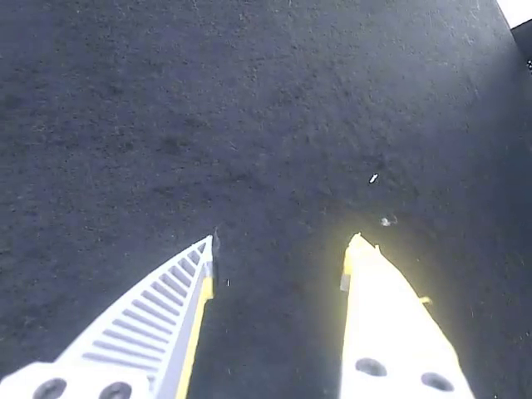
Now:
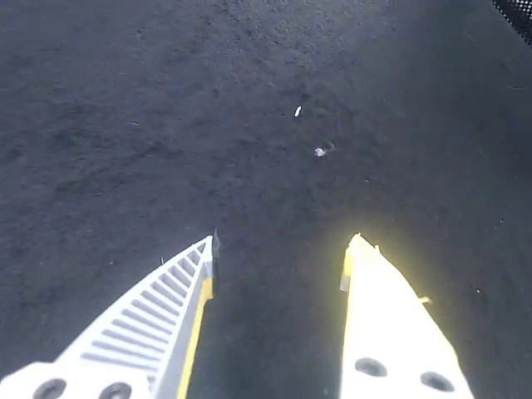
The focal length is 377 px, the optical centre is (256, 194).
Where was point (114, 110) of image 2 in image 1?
[218, 131]
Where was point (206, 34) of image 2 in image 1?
[310, 85]
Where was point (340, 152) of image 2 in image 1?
[401, 226]
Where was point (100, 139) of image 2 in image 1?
[201, 154]
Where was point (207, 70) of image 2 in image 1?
[304, 117]
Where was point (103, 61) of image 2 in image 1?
[220, 84]
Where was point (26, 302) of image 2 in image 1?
[102, 287]
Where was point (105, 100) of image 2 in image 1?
[213, 120]
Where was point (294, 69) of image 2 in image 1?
[378, 137]
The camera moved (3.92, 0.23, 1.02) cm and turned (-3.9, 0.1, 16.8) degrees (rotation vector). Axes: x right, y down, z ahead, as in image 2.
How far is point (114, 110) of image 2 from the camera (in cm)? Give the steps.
Same point in image 1: (218, 131)
Lens distortion: small
Corrected for the turn = (218, 131) rotated by (3.9, -0.1, -16.8) degrees = (196, 119)
Disparity in x = 196 - 114 = 82 px
Pixels from centre = 196 - 256 = -60 px
Depth = (focal length · move right - pixels from centre · move ahead) / disparity = (377 · 3.92 - (-60) · 1.02) / 82 = (1477.84 - (-61.2)) / 82 = 1539.04 / 82 = 18.8 cm
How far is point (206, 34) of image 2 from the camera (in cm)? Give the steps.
Same point in image 1: (310, 85)
Lens distortion: small
Corrected for the turn = (310, 85) rotated by (3.9, -0.1, -16.8) degrees = (272, 46)
Disparity in x = 272 - 206 = 66 px
Pixels from centre = 272 - 256 = 16 px
Depth = (focal length · move right - pixels from centre · move ahead) / disparity = (377 · 3.92 - 16 · 1.02) / 66 = (1477.84 - 16.32) / 66 = 1461.52 / 66 = 22.1 cm
